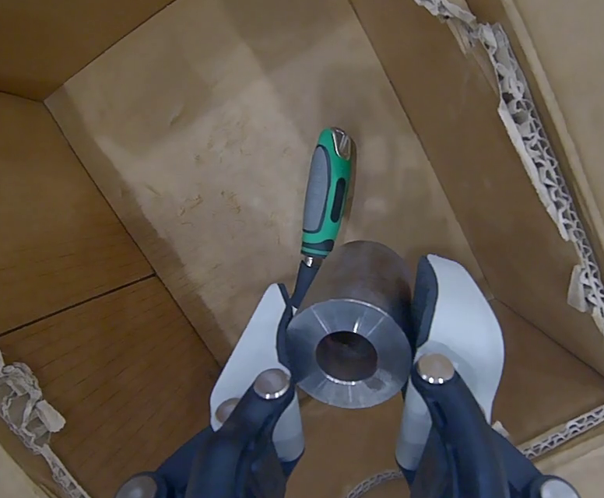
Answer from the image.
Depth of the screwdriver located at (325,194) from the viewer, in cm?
Somewhere near 24.7 cm.

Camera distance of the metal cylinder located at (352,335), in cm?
Roughly 11.0 cm from the viewpoint.

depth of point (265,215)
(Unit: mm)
Its depth is about 284 mm.

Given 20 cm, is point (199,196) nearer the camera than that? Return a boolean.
False

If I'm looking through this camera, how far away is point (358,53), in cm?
It's roughly 25.2 cm from the lens.

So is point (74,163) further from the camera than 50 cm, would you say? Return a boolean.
False

